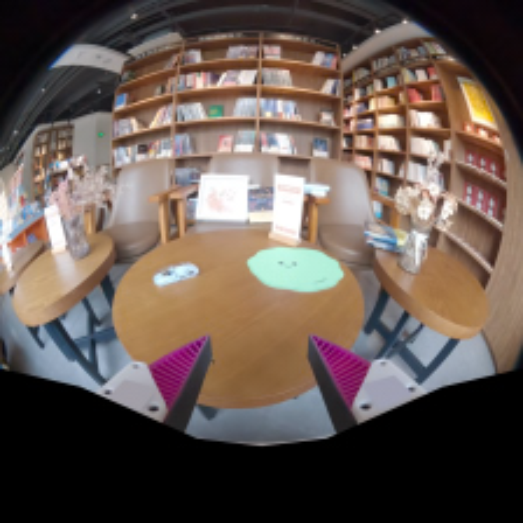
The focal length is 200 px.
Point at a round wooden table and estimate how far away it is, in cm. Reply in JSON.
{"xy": [246, 328], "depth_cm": 34.9}
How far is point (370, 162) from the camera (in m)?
2.835
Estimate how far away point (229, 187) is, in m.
1.143
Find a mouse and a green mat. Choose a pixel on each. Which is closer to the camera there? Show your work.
Mouse: at (176, 276), depth ≈ 45.3 cm
Green mat: at (295, 269), depth ≈ 52.8 cm
Compare the depths: 45.3 < 52.8
Closer: mouse
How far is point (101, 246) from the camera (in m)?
0.601
